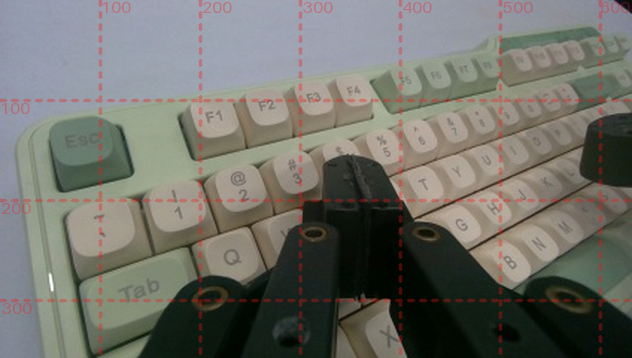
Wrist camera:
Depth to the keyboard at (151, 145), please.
10.6 cm or so.

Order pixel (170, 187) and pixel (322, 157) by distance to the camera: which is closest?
The nearer one is pixel (170, 187).

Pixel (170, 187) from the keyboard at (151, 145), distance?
Roughly 2.2 cm in a straight line.

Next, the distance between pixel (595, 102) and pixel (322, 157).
I get 18.3 cm.

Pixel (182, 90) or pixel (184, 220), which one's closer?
The nearer one is pixel (184, 220).

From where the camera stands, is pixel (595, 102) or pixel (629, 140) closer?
I'd say pixel (629, 140).

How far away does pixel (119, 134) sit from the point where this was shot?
About 10.3 cm.

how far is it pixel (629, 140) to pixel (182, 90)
About 18.4 cm.

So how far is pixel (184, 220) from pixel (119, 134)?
It's about 3.8 cm.

